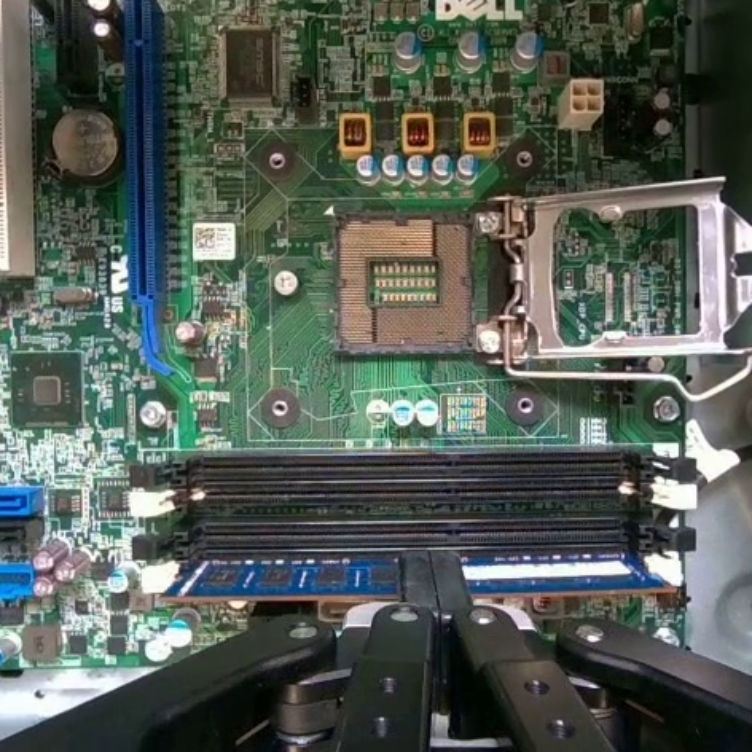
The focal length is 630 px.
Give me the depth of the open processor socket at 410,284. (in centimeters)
19.2 centimeters
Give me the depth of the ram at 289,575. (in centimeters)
17.9 centimeters
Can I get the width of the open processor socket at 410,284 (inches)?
1.6 inches
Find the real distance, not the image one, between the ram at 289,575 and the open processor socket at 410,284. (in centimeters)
9.3 centimeters
